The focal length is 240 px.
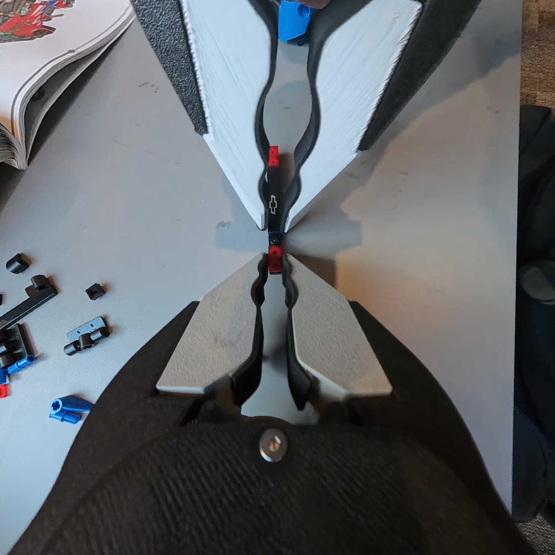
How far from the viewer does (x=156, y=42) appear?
7.1 centimetres

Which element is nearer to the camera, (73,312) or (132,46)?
(73,312)

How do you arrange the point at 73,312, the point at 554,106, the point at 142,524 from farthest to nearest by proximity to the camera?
the point at 554,106
the point at 73,312
the point at 142,524

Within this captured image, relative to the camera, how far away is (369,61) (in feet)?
0.238

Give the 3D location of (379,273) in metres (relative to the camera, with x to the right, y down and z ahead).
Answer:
(0.064, -0.002, 0.149)

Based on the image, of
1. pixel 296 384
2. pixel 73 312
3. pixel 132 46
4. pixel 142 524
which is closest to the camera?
pixel 142 524

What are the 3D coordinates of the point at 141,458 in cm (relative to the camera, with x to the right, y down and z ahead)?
(-2.7, 3.6, 4.7)

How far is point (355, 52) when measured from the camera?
71 millimetres

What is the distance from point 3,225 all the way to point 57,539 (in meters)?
0.226

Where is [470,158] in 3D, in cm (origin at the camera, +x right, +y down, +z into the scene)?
(13.1, -8.1, 16.3)

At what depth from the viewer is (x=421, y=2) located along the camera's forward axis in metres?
0.063

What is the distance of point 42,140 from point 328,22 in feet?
0.776

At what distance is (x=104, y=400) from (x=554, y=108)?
1591mm

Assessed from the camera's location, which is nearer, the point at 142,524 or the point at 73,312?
the point at 142,524

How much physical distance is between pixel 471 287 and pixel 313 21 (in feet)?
0.723

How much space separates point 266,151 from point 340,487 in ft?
0.367

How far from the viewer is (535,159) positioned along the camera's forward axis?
242mm

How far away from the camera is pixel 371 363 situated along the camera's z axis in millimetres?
71

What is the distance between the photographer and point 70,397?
141 mm

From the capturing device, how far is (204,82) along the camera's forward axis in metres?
0.078

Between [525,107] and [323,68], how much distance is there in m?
0.350

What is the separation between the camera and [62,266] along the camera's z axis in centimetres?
16.3

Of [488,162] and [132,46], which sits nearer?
[488,162]
